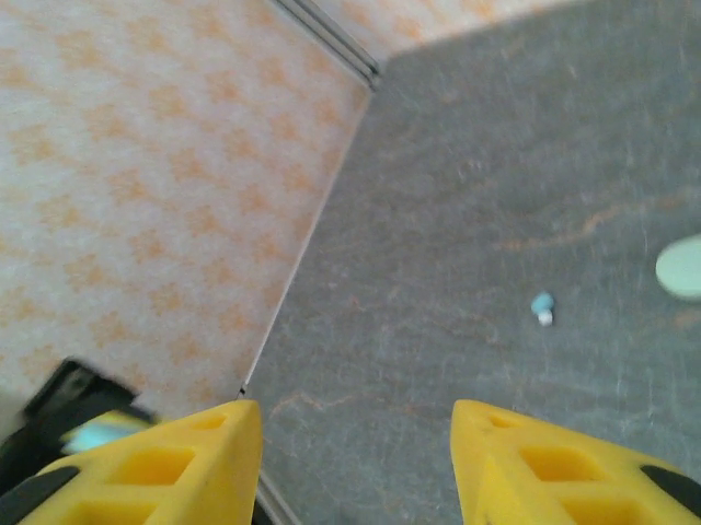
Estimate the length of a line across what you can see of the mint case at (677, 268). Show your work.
True size ≈ 4.2 cm
Opposite edges: (677, 241), (677, 296)
Apparent size = 296 - 241 = 55 px
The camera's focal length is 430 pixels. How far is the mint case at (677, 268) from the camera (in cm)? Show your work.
Distance = focal length · true size / apparent size = 430 · 4.2 / 55 = 32.8 cm
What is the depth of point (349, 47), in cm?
79.5
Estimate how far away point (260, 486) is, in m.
0.598
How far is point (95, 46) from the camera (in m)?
0.591
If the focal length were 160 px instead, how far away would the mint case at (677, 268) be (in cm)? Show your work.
Distance = focal length · true size / apparent size = 160 · 4.2 / 55 = 12.2 cm
